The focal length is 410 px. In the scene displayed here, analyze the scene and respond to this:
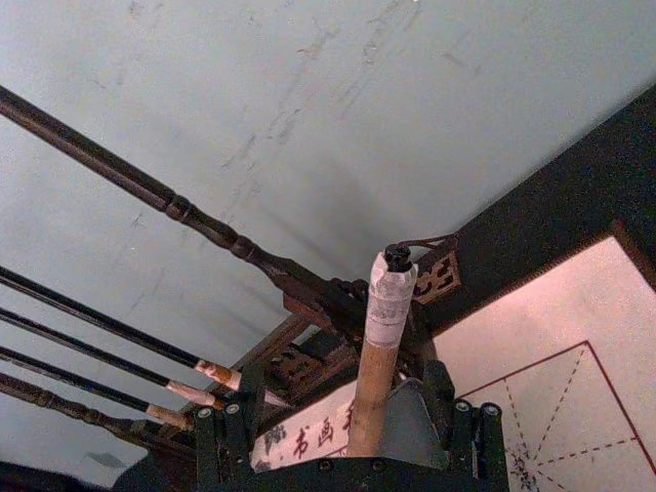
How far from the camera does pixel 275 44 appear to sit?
0.858ft

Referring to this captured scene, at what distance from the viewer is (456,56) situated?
26.2cm

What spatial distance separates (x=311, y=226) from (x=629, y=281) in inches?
9.12

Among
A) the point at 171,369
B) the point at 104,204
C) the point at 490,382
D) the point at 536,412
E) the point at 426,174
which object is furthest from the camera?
the point at 171,369

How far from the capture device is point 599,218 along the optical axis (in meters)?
0.243

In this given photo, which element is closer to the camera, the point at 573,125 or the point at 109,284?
the point at 573,125

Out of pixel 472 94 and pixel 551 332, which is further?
pixel 472 94

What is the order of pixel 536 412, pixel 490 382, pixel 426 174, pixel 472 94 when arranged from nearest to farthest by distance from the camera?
pixel 536 412
pixel 490 382
pixel 472 94
pixel 426 174

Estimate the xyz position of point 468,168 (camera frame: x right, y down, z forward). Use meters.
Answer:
(0.112, -0.061, 0.315)

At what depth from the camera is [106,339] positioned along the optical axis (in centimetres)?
49.2

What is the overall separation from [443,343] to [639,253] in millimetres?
131

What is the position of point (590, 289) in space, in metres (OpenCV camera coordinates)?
(0.147, 0.024, 0.221)

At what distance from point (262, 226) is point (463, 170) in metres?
0.176

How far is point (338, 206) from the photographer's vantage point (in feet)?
1.131

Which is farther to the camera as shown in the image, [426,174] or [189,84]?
[426,174]

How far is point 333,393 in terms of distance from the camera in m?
0.364

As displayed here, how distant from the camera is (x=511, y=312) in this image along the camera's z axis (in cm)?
25.6

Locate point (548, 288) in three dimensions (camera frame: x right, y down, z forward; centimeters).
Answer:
(13.5, 2.5, 24.3)

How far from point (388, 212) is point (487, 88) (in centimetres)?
12.1

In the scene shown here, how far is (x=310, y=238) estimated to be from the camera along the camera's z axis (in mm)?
370

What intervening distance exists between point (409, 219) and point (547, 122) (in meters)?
0.126

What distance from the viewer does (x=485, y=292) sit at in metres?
0.285

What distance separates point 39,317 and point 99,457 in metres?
0.426
